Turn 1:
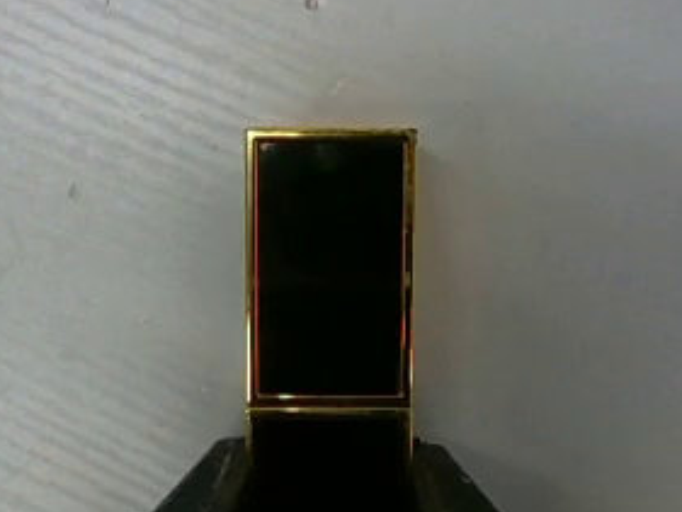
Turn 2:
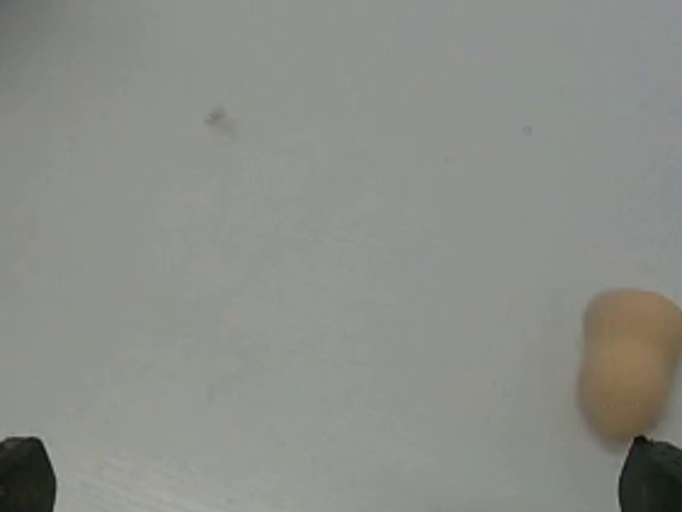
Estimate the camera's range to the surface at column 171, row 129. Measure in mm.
450 millimeters.
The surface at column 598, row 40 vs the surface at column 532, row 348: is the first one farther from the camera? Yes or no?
Yes.
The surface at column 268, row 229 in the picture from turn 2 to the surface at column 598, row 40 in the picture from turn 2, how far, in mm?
181 millimeters.
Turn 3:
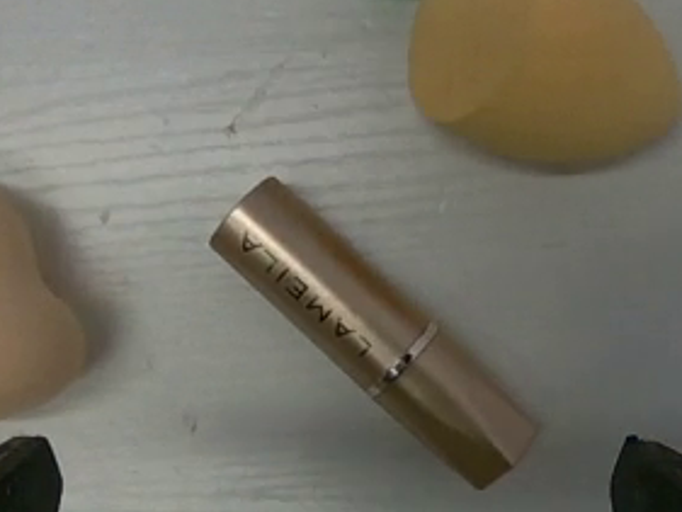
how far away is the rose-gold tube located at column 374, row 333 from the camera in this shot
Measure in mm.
196 millimeters.
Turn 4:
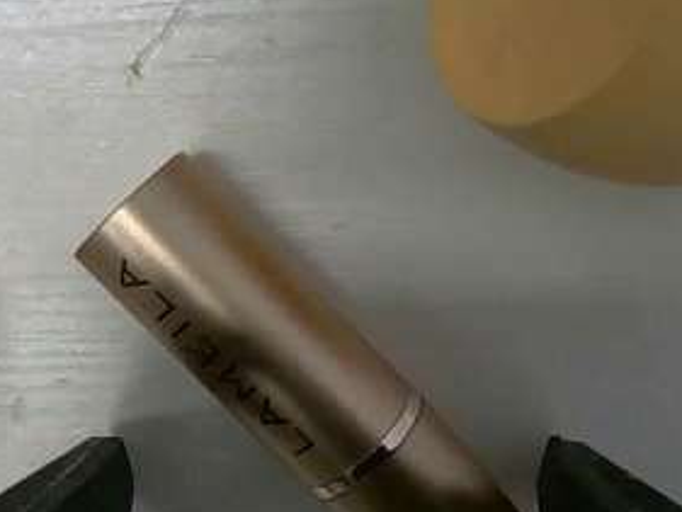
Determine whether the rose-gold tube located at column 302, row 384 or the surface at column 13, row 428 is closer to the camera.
The rose-gold tube located at column 302, row 384.
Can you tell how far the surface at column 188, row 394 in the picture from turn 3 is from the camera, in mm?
218 millimeters.
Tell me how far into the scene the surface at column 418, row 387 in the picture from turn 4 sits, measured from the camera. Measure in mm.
144 millimeters.
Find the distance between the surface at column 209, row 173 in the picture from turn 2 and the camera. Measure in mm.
435 millimeters.
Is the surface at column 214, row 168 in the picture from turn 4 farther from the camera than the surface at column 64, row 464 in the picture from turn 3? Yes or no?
No.
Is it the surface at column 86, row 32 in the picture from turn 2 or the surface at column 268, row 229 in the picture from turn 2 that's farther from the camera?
The surface at column 86, row 32 in the picture from turn 2.
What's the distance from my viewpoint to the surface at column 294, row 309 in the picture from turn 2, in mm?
398 millimeters.
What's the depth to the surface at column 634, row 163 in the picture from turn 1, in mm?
147 millimeters.
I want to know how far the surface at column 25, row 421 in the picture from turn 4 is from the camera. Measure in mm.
147 millimeters.
